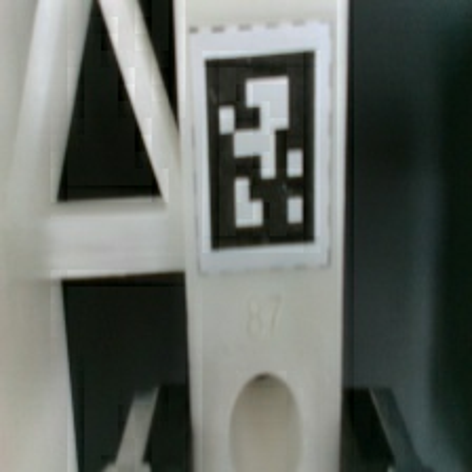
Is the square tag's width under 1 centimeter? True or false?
False
